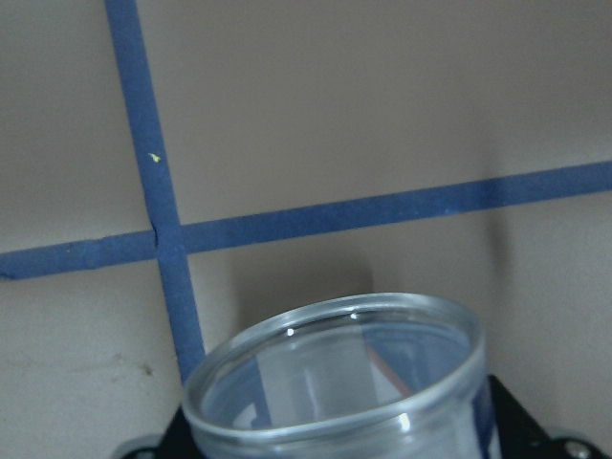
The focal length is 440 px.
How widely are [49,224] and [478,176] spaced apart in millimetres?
149

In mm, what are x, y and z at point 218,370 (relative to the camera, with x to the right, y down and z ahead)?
(-31, 48, 148)

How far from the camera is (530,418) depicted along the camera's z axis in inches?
4.66

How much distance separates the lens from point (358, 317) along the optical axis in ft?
0.497

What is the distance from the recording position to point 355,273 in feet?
0.506

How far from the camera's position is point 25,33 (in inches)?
5.76

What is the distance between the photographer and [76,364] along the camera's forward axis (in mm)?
158

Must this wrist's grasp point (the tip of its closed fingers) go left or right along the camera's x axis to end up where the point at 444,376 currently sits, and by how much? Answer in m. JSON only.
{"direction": "right", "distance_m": 0.030}

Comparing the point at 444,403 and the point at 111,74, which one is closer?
the point at 444,403

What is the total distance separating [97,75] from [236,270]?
0.265 ft

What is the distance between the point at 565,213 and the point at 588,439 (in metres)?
0.084

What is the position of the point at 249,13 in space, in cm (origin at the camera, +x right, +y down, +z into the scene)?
(-2.1, -7.0, 14.6)

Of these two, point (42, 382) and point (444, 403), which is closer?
point (444, 403)

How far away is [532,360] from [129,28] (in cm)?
18.0

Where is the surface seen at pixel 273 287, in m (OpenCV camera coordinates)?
(-0.013, 0.021, 0.155)

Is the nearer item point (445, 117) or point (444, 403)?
point (444, 403)

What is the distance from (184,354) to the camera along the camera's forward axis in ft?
0.516

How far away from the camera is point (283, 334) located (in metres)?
0.152

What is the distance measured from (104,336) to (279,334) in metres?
0.063

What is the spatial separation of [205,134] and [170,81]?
21 millimetres

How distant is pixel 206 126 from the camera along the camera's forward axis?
150mm

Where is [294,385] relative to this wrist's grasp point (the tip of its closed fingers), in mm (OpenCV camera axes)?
(-17, -8, -16)

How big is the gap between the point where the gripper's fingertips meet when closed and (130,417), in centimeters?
7.7

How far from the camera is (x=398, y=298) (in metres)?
0.151
